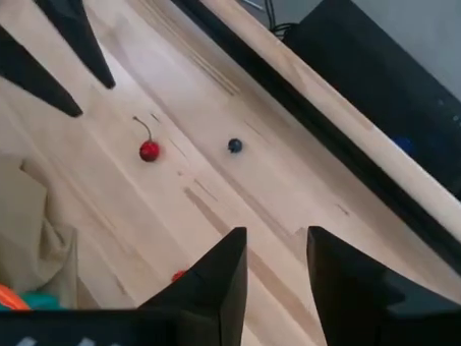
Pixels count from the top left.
The cherry located at x=149, y=152 is how far from the camera, in centimetres? Roughly is fine. Say it as you would aloud.
thirty-seven centimetres
Looking at the image, how far left or right of the fingertips is the cherry located at x=149, y=152, in centimetres? Roughly is fine. Say it as you would aloud.
left by twelve centimetres
Still short of the dark berry located at x=234, y=145 after the jaws advance 50 centimetres straight ahead? Answer yes or no.
no
The dark berry located at x=234, y=145: left or right of the hand?
left
